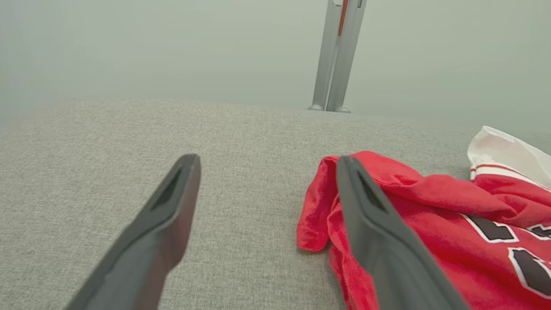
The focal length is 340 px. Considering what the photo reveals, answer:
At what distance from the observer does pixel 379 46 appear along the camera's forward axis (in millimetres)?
747

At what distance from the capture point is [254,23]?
0.713m

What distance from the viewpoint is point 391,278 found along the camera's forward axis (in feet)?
0.234

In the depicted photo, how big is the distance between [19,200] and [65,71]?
0.594 meters

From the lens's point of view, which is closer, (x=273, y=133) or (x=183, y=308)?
(x=183, y=308)

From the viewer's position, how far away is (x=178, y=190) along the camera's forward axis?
0.279 ft

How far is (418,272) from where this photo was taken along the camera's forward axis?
0.227 ft

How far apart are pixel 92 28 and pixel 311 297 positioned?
2.410 ft

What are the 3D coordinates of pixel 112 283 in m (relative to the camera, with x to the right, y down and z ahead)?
(-0.031, 0.024, 0.062)

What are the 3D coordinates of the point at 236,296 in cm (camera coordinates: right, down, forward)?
(-2.5, 9.0, 21.6)

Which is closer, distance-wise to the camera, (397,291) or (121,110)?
(397,291)

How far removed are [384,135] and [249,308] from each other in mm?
278

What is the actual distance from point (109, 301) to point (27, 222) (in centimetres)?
24.8

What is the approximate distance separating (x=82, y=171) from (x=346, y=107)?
636mm

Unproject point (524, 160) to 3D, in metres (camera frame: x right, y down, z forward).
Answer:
(0.230, 0.005, 0.320)

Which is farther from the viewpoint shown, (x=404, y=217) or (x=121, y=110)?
(x=121, y=110)

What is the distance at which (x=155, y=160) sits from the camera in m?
0.326

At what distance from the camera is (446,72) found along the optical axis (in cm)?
78.1

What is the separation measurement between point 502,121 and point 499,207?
2.374ft

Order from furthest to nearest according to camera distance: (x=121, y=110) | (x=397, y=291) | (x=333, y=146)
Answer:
(x=121, y=110)
(x=333, y=146)
(x=397, y=291)

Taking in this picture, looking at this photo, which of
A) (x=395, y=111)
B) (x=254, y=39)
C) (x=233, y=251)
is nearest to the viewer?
(x=233, y=251)

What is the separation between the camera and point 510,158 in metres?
0.322

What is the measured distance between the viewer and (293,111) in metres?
0.460
